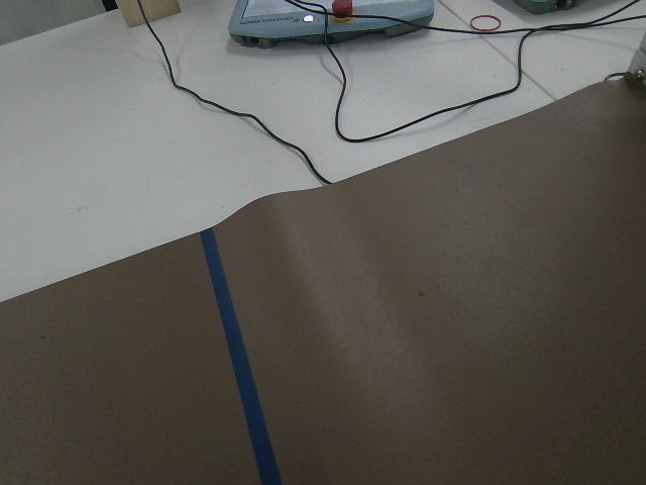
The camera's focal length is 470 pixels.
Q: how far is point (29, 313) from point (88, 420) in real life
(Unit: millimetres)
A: about 103 millimeters
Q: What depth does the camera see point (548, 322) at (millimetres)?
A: about 274 millimeters
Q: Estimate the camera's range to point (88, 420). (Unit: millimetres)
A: about 277 millimeters
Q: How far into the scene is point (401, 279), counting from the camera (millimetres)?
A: about 305 millimeters
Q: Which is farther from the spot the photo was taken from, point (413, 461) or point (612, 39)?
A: point (612, 39)
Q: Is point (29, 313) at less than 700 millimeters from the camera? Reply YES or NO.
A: YES
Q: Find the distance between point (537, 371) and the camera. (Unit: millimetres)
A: about 258 millimeters
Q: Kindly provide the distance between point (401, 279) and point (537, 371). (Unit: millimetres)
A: about 95 millimeters
